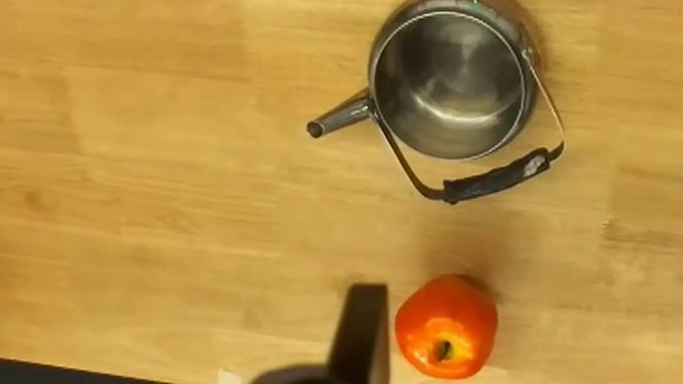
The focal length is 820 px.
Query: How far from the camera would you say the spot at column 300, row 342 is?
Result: That's 29.1 inches.
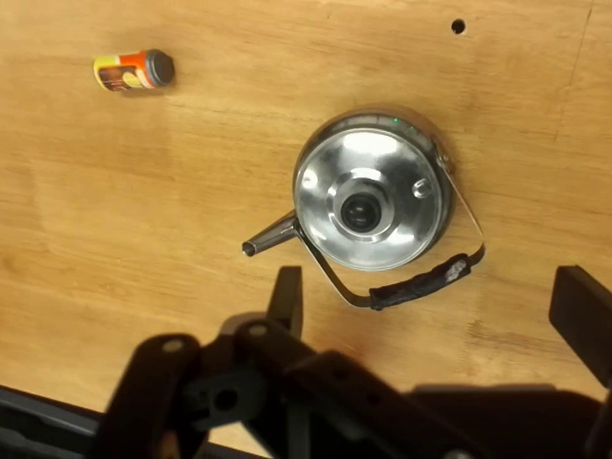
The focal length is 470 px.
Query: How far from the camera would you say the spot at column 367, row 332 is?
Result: That's 16.9 inches.
